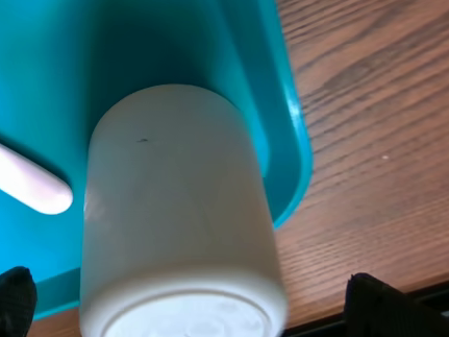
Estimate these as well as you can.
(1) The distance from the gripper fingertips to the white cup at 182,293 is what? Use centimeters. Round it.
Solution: 2
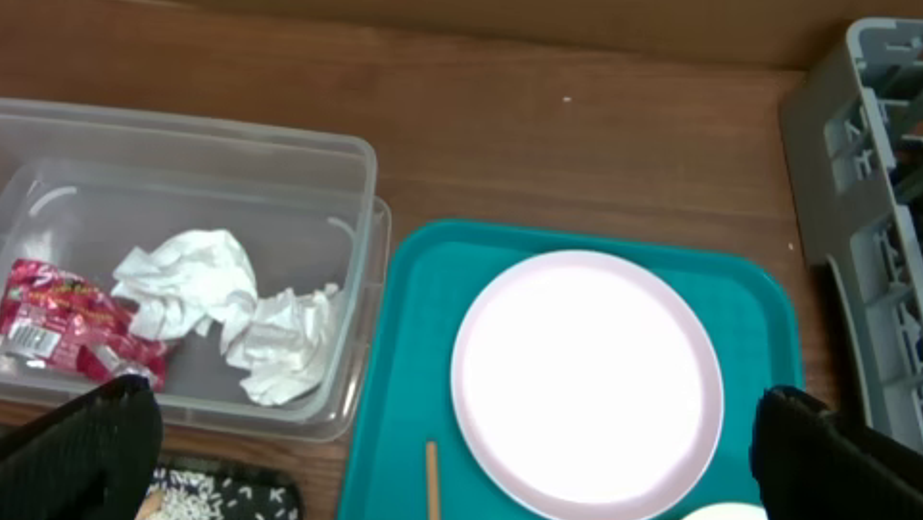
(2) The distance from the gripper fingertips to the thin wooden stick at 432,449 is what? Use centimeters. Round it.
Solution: 36
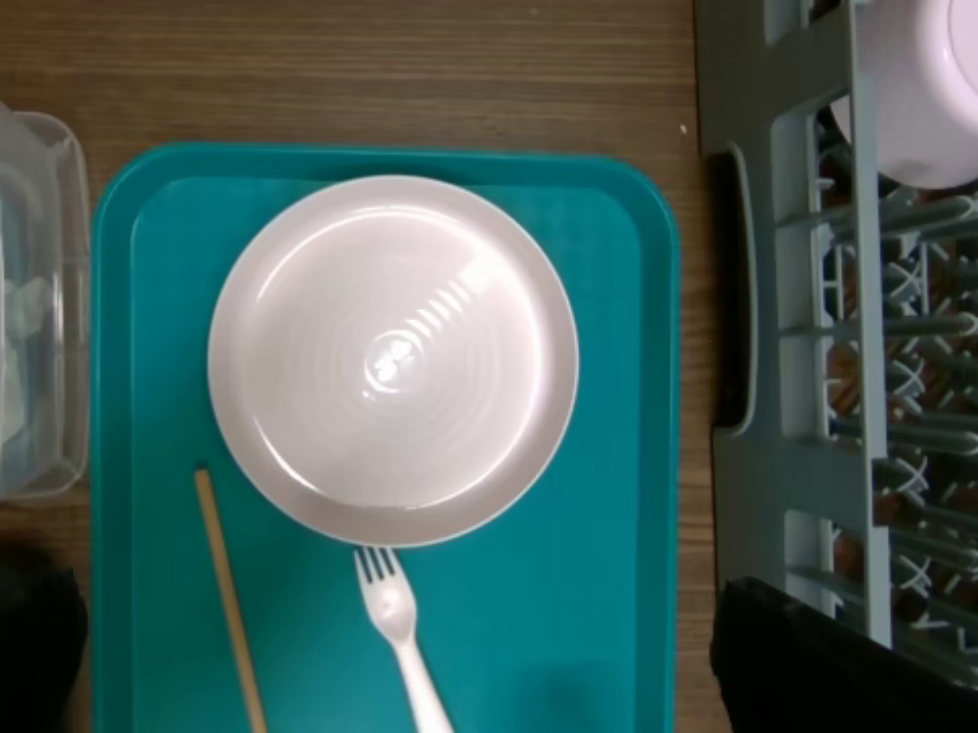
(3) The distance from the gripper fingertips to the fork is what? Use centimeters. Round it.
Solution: 26
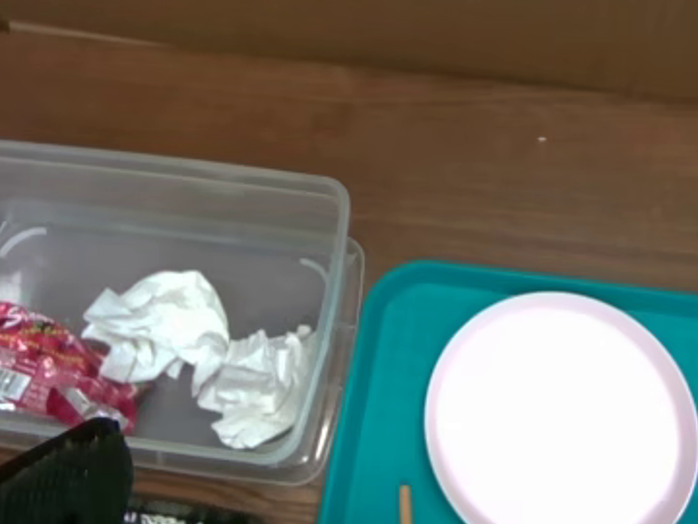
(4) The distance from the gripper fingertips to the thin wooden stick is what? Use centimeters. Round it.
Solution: 36
